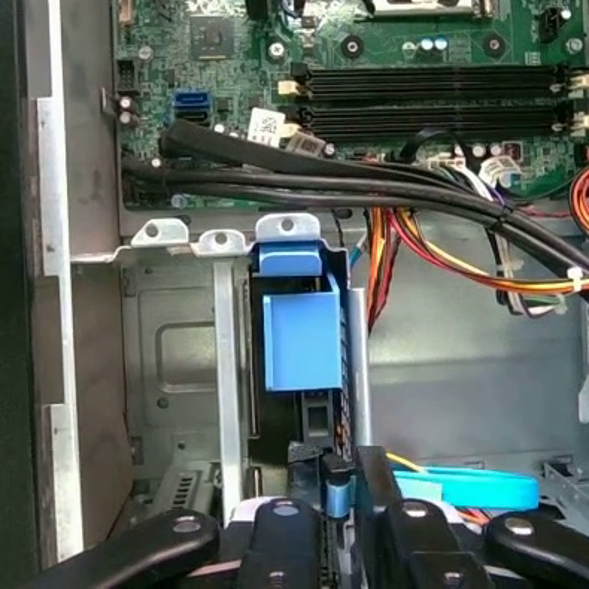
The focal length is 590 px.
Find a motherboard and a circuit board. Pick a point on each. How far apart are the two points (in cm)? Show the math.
Motherboard: at (340, 15), depth ≈ 30.3 cm
Circuit board: at (185, 33), depth ≈ 29.8 cm
Offset in the image plane ≈ 8.0 cm
Depth offset = 30.3 - 29.8 = 0.5 cm
Total distance = √(offset in the image plane² + depth offset²) = √(8.0² + 0.5²) = 8.0 cm
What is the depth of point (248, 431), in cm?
16.5
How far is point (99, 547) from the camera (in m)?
0.097
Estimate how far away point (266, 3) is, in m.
0.263
